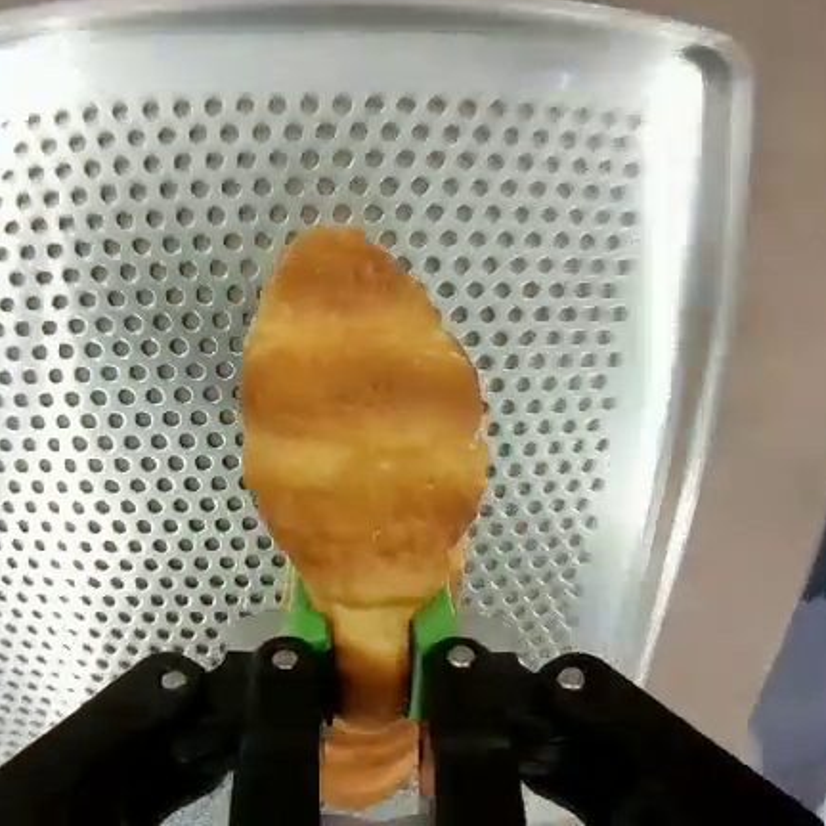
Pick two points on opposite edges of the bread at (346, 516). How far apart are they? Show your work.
Real span ≈ 3.5 cm
Opposite edges: (264, 519), (474, 512)
Apparent span = √((474 − 264)² + (519 − 512)²) = 210 px
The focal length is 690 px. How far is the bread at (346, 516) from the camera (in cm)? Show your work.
Depth = focal length × real span / apparent span = 690 × 3.5 / 210 = 11.5 cm
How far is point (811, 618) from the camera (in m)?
1.449
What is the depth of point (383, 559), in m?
0.108
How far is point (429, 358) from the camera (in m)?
0.111
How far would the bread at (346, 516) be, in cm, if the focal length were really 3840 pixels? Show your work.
Depth = focal length × real span / apparent span = 3840 × 3.5 / 210 = 64.0 cm
